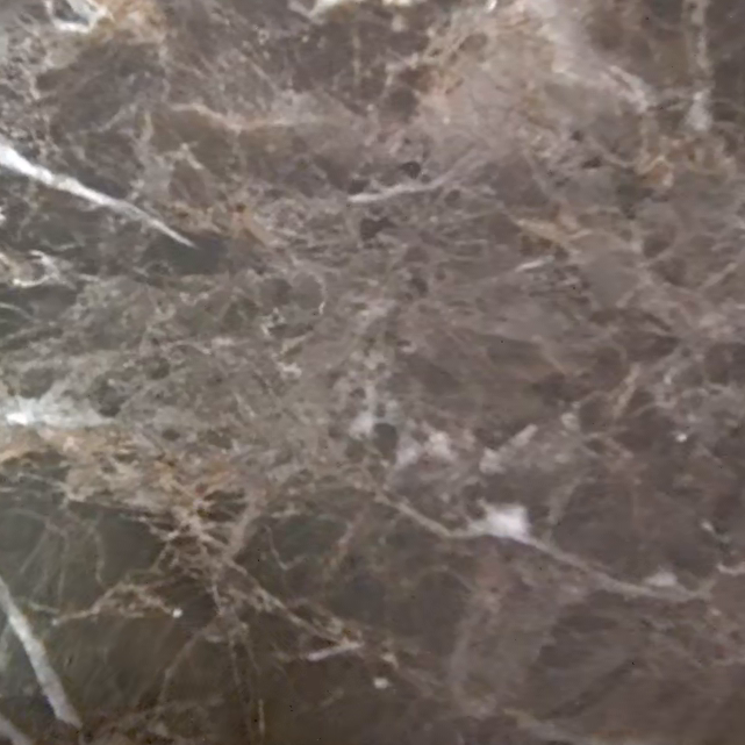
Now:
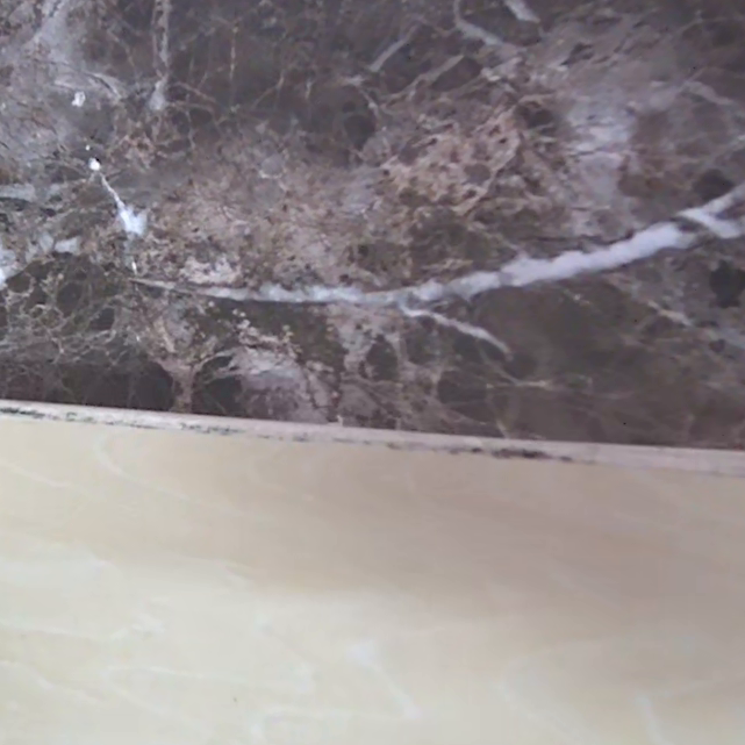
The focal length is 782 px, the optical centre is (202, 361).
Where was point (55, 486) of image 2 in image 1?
out of view
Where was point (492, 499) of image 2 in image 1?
out of view
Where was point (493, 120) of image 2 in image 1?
out of view
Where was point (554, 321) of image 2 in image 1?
out of view
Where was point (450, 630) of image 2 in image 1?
out of view
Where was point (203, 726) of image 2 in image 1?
out of view
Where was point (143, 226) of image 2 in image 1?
out of view
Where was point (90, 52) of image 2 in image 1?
out of view
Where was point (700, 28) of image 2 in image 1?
out of view
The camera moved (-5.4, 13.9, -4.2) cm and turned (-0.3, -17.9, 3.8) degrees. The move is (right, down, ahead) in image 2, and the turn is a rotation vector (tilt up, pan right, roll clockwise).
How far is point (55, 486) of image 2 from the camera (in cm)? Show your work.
Same point in image 1: out of view, so can't triangulate
Depth by eye ≈ 20.2 cm
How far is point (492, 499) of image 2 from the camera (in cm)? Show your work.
Same point in image 1: out of view, so can't triangulate
Depth by eye ≈ 17.3 cm
